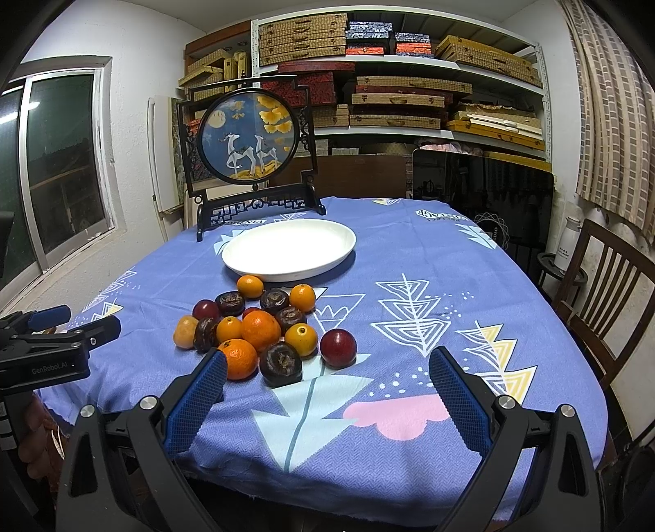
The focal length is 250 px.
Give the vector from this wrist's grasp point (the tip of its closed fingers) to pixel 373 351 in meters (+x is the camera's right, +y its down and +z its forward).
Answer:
(0.047, 0.044, 0.139)

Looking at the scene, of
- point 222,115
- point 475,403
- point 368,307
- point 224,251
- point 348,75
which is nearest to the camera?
point 475,403

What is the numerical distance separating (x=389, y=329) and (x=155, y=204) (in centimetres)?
170.5

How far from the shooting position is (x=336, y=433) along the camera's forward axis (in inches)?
6.66

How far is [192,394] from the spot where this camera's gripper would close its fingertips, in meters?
0.075

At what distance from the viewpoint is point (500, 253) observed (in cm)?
44.4

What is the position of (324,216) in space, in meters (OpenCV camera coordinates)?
(-0.017, -0.185, 0.740)

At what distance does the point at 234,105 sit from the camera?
570 mm

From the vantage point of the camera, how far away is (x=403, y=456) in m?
0.146

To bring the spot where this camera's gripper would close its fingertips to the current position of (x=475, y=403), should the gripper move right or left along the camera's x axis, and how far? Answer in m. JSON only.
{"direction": "right", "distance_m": 0.048}

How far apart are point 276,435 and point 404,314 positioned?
223 millimetres

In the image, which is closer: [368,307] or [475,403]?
[475,403]

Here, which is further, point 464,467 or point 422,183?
point 422,183

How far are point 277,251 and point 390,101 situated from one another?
121.7 cm

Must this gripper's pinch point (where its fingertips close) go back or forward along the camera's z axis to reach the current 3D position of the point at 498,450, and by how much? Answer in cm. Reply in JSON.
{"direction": "back", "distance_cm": 8.7}

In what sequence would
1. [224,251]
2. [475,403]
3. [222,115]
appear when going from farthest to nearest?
1. [222,115]
2. [224,251]
3. [475,403]

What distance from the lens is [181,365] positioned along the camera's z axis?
24.8cm

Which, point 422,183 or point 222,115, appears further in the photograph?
point 422,183

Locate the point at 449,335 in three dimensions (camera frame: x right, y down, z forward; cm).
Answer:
(14.5, 6.9, 27.6)

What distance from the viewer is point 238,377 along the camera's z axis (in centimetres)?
22.6

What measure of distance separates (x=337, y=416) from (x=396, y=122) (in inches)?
58.40

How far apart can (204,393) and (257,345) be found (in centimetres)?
17.6

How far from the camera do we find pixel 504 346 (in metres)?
0.237

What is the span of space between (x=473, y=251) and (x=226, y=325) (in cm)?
47.1

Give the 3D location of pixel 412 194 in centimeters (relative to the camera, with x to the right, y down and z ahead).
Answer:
(48.9, -49.5, 138.2)

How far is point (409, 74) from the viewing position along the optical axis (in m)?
1.206

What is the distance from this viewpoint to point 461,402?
7.5 cm
